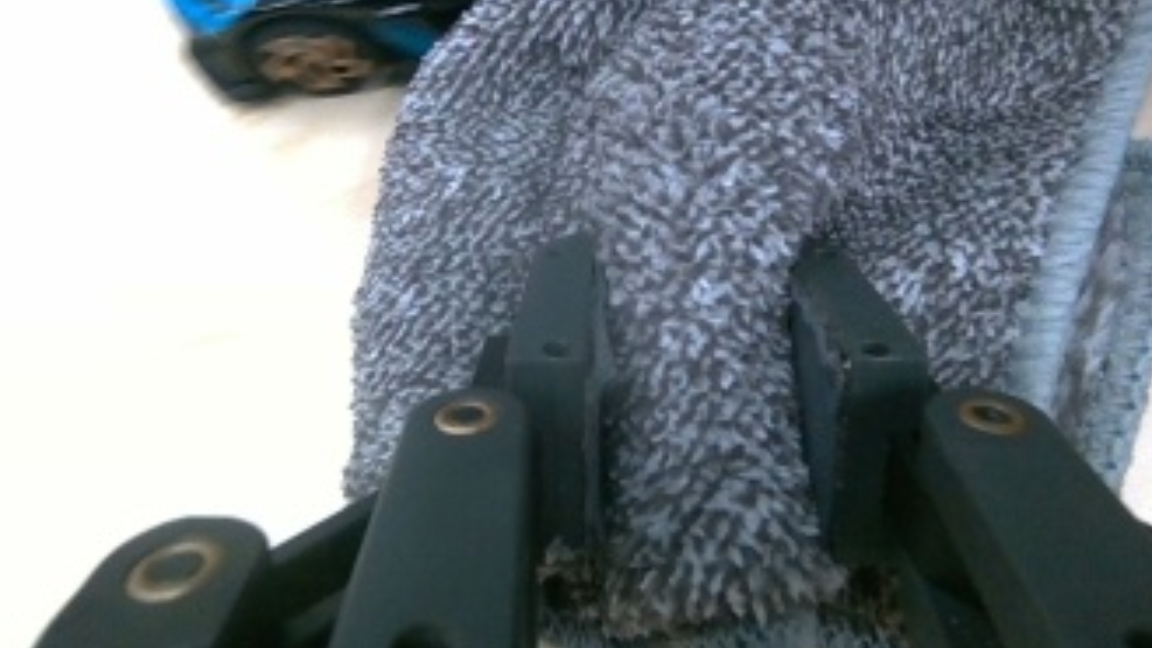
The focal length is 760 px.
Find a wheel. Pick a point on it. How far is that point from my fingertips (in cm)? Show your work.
Where the fingertips would meet: at (678, 299), depth: about 11.4 cm
Wheel: at (316, 57), depth: about 13.2 cm
Forward = object depth - fingertip depth = 13.2 - 11.4 = 1.8 cm
Right of the fingertips: about -6.1 cm
Down from the fingertips: about -4.1 cm
Straight-line distance = sqrt(forward^2 + right^2 + down^2) = sqrt(1.8^2 + (-6.1)^2 + (-4.1)^2) = 7.6 cm
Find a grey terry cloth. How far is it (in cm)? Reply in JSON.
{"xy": [863, 82], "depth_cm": 9.3}
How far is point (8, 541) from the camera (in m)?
0.117
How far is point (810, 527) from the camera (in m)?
0.075
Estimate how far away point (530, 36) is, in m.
0.103
